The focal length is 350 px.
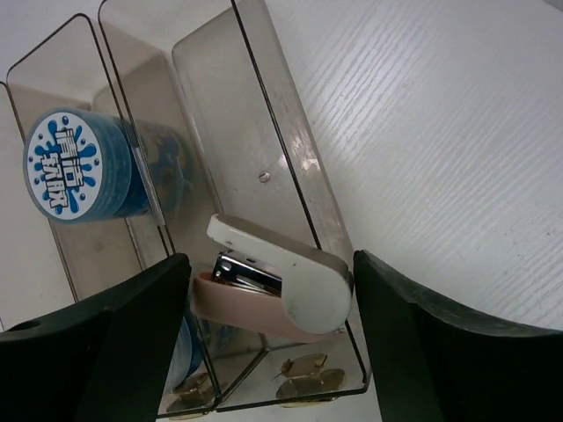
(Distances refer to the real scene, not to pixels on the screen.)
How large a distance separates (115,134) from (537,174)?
0.220m

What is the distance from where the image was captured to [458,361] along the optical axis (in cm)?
6.0

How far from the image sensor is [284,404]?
165 mm

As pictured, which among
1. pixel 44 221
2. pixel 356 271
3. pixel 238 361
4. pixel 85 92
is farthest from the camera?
pixel 44 221

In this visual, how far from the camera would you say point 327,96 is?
207 mm

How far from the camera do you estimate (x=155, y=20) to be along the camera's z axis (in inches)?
9.63

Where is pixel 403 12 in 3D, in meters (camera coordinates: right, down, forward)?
(0.066, -0.111, 0.190)

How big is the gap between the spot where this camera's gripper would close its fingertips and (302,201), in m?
0.072

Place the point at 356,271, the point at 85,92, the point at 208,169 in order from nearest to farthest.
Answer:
the point at 356,271
the point at 208,169
the point at 85,92

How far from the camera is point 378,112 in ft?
0.647

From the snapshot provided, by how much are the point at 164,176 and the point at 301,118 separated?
8.8cm

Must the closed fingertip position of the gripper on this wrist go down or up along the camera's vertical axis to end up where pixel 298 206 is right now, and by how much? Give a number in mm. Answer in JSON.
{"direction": "up", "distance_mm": 24}

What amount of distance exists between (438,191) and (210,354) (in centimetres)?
15.0

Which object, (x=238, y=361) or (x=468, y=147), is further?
(x=238, y=361)

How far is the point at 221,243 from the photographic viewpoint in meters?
0.128

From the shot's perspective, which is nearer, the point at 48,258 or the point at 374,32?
the point at 374,32

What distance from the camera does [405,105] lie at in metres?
0.192

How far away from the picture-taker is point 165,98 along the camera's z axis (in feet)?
0.758

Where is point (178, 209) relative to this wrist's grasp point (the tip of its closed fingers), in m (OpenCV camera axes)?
(-0.053, -0.021, 0.045)

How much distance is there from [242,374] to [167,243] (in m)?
0.088

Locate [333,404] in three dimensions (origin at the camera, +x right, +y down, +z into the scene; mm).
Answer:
(32, 122, 220)

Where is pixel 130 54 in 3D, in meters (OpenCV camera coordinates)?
(-0.091, -0.095, 0.206)

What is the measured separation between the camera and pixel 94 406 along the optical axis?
7.5 cm

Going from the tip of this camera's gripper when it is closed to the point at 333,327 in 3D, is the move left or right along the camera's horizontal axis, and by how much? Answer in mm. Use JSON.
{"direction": "right", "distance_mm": 23}

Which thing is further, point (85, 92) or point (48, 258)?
point (48, 258)

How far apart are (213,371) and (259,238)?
9.3 centimetres
